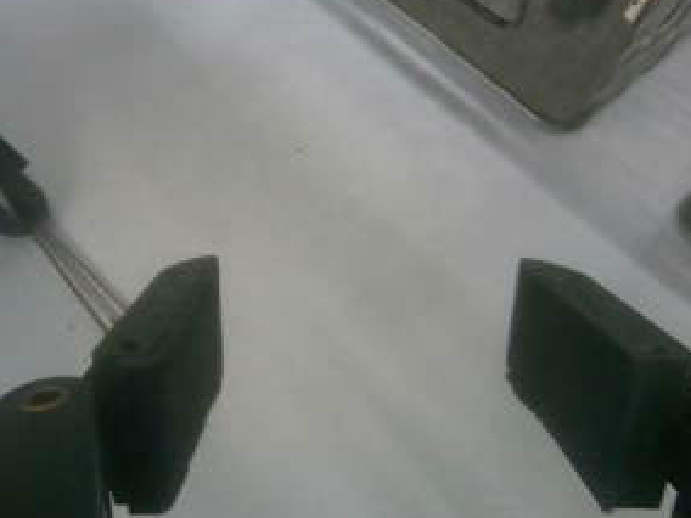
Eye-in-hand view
Prompt: Say the depth of the spot at pixel (667, 222).
Response: 19.8 cm

Prompt: Measure the straight-line distance from the spot at pixel (210, 507) to the spot at pixel (239, 363).
Response: 4.9 cm

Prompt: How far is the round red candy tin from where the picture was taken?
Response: no round red candy tin in this image

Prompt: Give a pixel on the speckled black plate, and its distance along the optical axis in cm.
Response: not visible

Prompt: Who's closer to the camera, the spot at pixel (161, 54) or the utensil?
Response: the utensil

